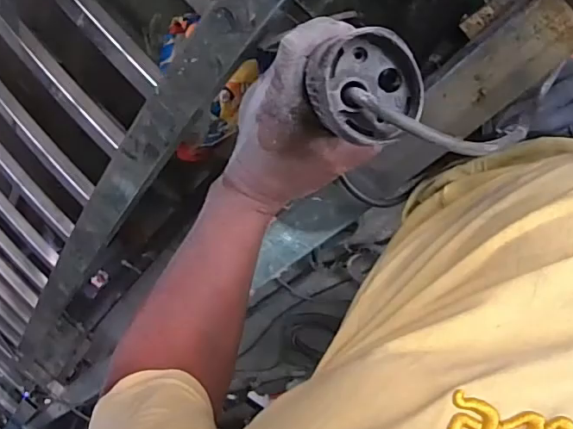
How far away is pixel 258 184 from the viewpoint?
36.3 centimetres

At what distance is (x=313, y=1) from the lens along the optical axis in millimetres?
500

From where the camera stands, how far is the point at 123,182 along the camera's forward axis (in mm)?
619

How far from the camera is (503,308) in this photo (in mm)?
233

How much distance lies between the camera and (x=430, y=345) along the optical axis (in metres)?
0.231

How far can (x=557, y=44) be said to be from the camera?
1.080 feet

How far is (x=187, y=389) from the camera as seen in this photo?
0.326 m
